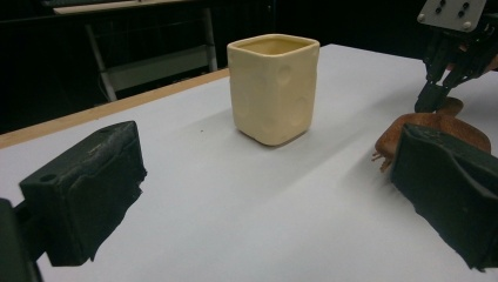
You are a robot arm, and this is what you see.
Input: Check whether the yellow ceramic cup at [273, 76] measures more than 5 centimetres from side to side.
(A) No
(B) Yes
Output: (B)
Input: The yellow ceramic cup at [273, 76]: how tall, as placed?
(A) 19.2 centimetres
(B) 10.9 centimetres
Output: (B)
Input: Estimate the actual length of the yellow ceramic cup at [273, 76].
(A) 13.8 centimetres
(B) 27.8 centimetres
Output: (A)
